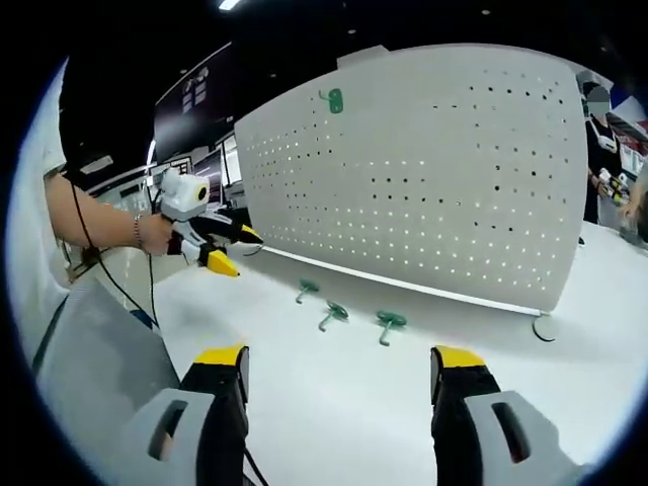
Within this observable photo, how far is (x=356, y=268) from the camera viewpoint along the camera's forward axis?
0.404 m

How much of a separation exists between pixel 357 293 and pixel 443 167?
0.783 ft

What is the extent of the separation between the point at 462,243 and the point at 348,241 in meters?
0.199

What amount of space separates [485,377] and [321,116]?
38.7cm

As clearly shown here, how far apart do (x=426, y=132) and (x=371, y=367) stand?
29.9cm

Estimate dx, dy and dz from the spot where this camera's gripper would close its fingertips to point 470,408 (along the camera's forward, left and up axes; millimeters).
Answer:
(-80, -35, 0)

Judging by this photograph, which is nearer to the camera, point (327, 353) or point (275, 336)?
point (327, 353)

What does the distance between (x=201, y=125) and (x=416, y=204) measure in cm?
80.0

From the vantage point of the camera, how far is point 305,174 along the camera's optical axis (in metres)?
0.388

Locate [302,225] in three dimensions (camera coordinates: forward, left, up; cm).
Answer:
(44.9, 7.2, 5.0)

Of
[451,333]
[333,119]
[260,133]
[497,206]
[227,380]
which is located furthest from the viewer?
[260,133]

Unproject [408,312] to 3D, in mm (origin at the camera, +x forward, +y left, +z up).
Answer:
(295, -106, -94)

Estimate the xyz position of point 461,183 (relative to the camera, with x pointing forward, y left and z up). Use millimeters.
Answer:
(234, -161, 84)

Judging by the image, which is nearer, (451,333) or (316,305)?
(451,333)

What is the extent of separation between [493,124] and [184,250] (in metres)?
0.445

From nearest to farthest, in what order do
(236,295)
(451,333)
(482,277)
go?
(451,333) → (482,277) → (236,295)

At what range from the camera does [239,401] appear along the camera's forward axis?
0.227ft

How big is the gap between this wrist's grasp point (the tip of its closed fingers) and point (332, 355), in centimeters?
13.7

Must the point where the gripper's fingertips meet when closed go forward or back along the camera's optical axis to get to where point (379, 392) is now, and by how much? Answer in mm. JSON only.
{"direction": "forward", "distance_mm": 57}

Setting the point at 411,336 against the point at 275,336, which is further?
the point at 275,336

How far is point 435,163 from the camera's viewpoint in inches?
9.62

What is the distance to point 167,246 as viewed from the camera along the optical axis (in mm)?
277

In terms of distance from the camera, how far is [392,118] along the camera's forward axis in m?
0.251

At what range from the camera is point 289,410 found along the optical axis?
0.563ft

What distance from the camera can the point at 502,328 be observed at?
0.713 ft

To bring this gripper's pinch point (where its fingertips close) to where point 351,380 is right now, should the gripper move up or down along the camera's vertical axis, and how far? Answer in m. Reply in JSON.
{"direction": "down", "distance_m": 0.089}

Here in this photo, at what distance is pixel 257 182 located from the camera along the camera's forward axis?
0.491 m
